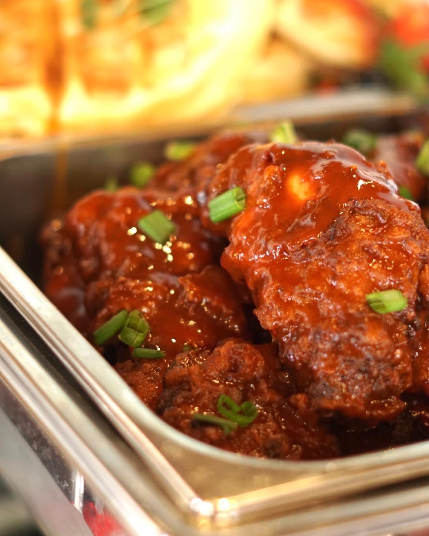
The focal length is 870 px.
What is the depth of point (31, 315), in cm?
29.6
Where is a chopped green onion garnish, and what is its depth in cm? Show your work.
Pixel: (216, 422)
Endpoints: (192, 414), (236, 428)
Apparent span = sqrt((236 - 192)^2 + (428 - 414)^2) = 46 px
Real span: about 1.5 cm
Distance = focal length * real span / apparent span = 870 * 1.5 / 46 = 28.4 cm
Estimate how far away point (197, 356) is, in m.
0.30
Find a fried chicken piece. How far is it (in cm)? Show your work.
Pixel: (241, 385)
Endpoints: (170, 367), (337, 450)
Apparent span = sqrt((337 - 170)^2 + (450 - 367)^2) = 186 px
Real span: about 6.2 cm
Distance = focal length * real span / apparent span = 870 * 6.2 / 186 = 29.0 cm
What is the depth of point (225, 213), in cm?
31.8
